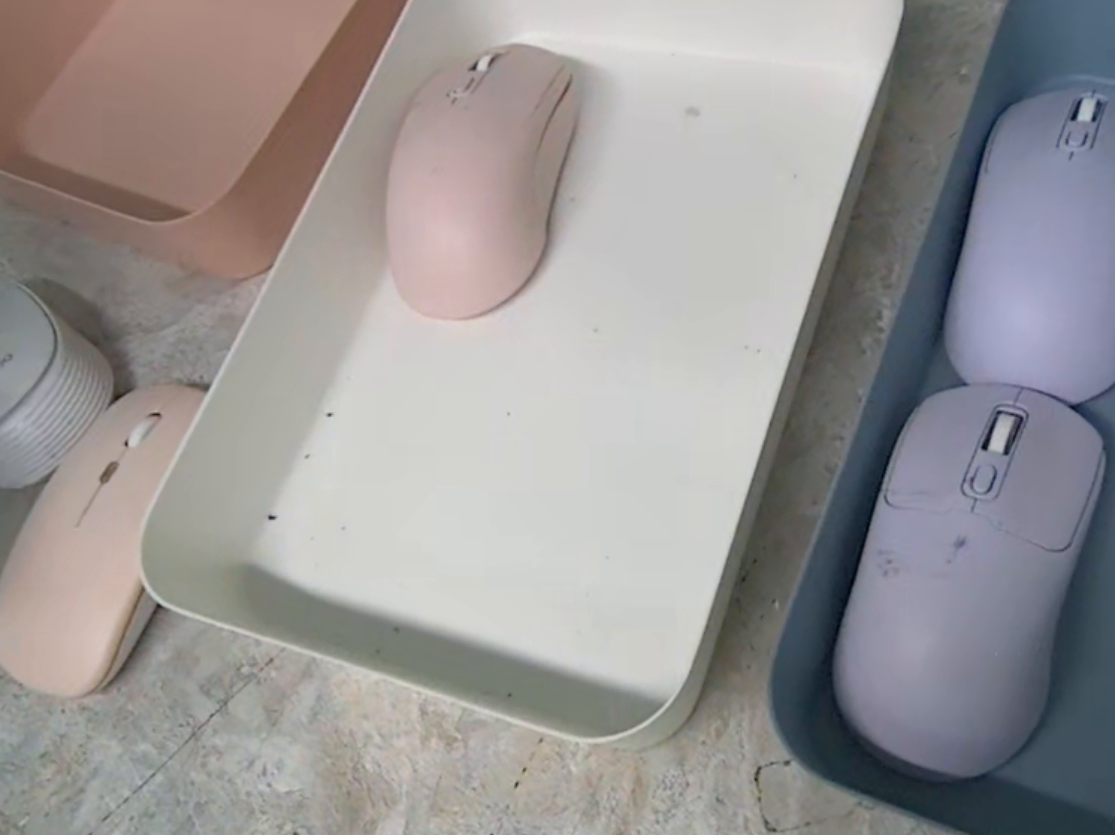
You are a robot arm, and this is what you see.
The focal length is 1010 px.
**To get the white tray @ 561,457 to the rose-pink mouse, which way does it have to go in the frame: down or up?**
up

**With the gripper camera view in mind, would the rose-pink mouse be narrower than 0.1 metres? Reply YES or NO.**
YES

